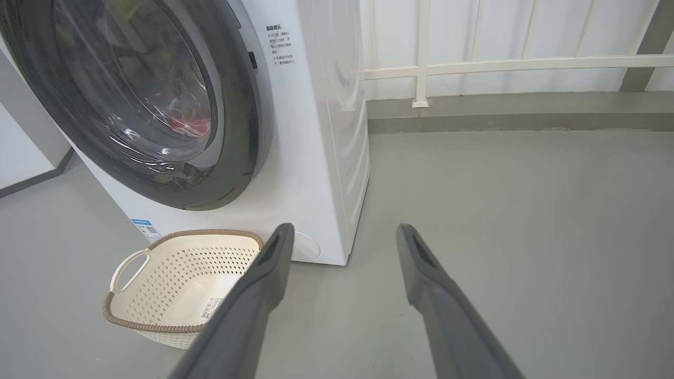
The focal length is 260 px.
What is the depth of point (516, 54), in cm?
97.0
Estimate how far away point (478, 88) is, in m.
1.127
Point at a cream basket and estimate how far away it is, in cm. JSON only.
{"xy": [165, 304], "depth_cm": 56.2}
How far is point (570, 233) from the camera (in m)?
0.561
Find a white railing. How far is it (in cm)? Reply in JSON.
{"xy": [422, 70], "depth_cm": 101.3}
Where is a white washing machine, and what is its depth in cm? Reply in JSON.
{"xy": [176, 65], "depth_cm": 44.2}
